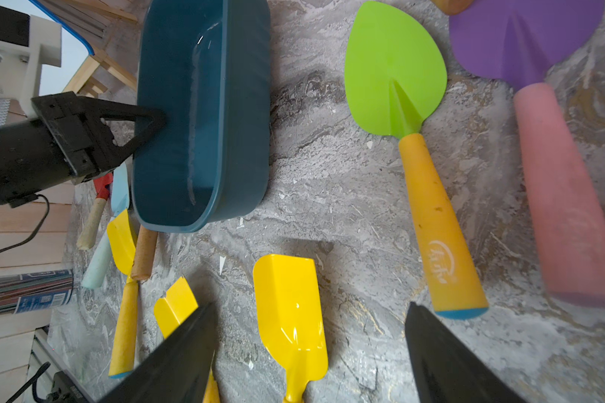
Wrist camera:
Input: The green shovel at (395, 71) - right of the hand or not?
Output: Yep
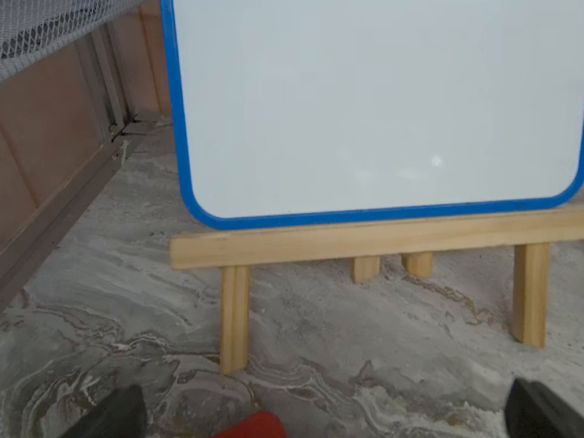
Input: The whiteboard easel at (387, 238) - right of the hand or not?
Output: Yep
